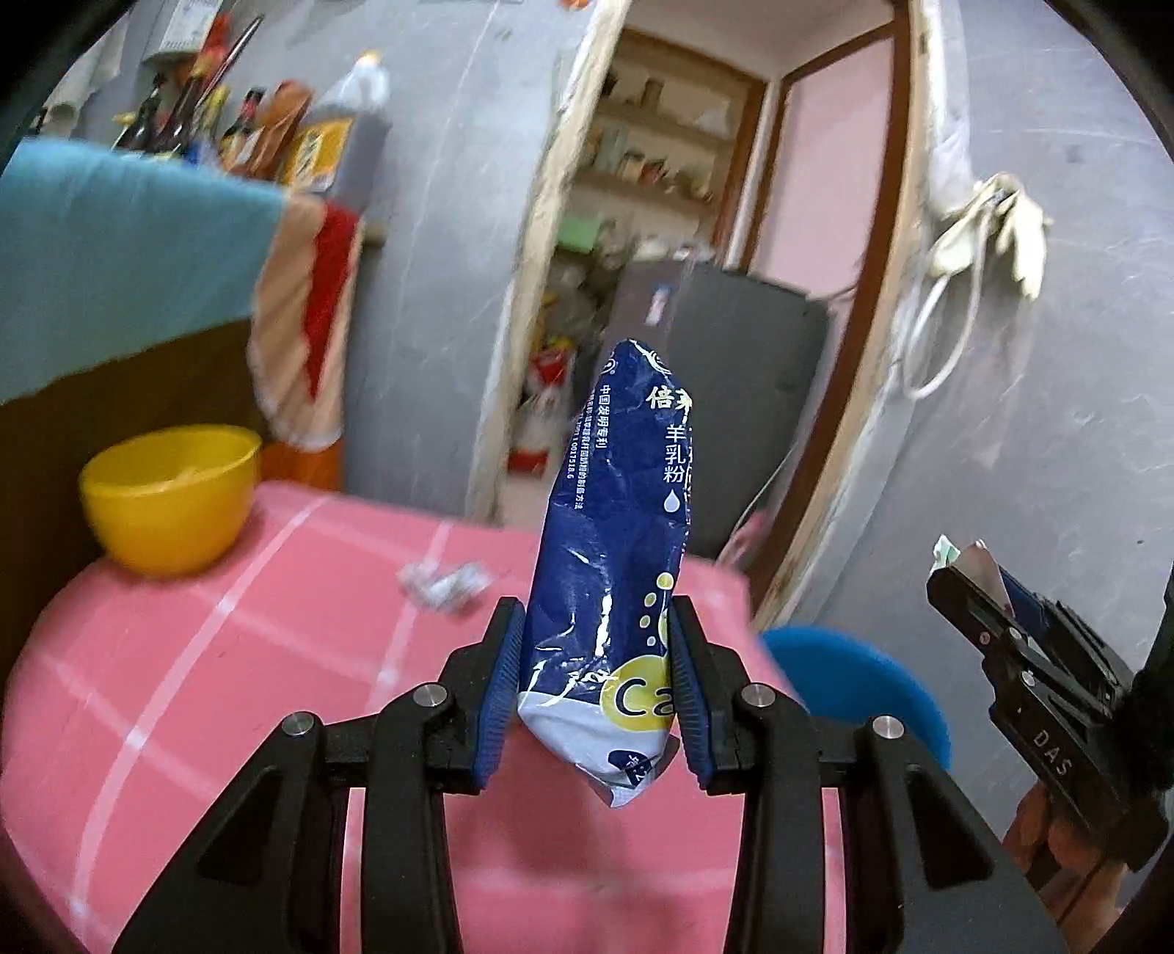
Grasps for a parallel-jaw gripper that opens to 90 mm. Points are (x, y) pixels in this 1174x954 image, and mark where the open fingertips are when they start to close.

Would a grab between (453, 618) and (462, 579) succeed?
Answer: Yes

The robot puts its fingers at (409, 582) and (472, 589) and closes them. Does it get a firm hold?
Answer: No

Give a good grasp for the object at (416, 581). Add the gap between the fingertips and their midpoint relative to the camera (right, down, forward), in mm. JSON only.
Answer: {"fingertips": [[390, 571], [492, 615]], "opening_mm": 73, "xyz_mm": [-94, 62, 267]}

